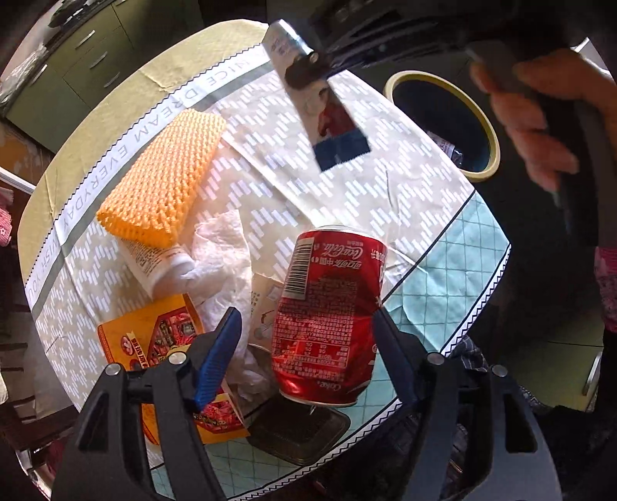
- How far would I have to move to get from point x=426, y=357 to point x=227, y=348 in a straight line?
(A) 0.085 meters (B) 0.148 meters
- A
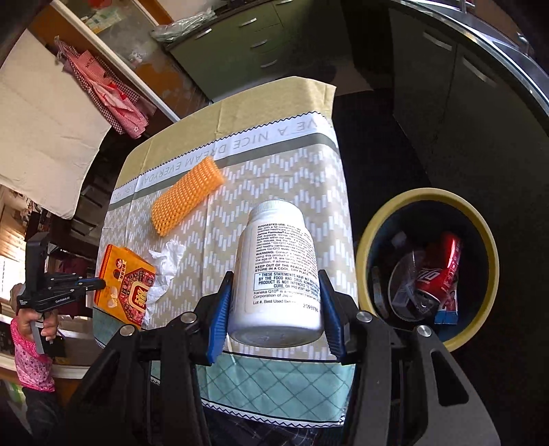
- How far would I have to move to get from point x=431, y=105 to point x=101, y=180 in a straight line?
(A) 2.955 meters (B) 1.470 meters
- A
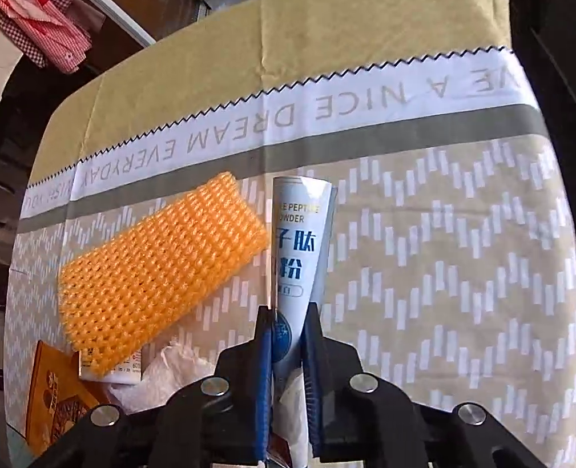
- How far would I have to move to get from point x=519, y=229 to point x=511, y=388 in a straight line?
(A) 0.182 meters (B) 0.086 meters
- B
